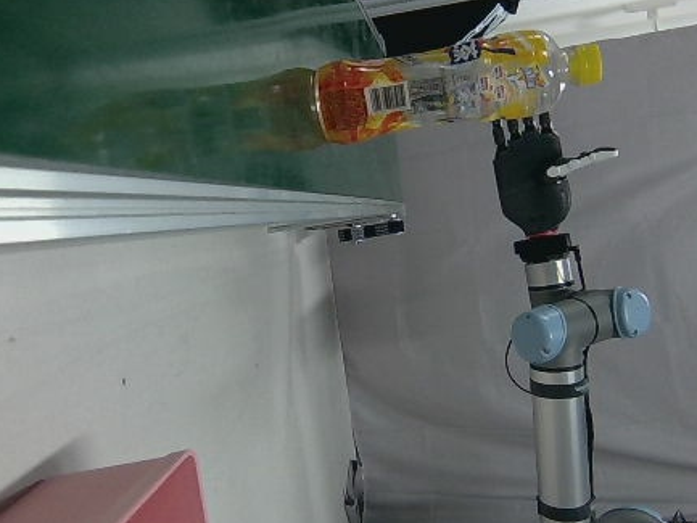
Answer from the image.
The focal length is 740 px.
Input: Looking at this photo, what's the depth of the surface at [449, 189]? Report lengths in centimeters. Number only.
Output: 152.6
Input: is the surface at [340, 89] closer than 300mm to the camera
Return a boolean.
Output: False
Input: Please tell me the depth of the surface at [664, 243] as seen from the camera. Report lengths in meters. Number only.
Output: 1.480
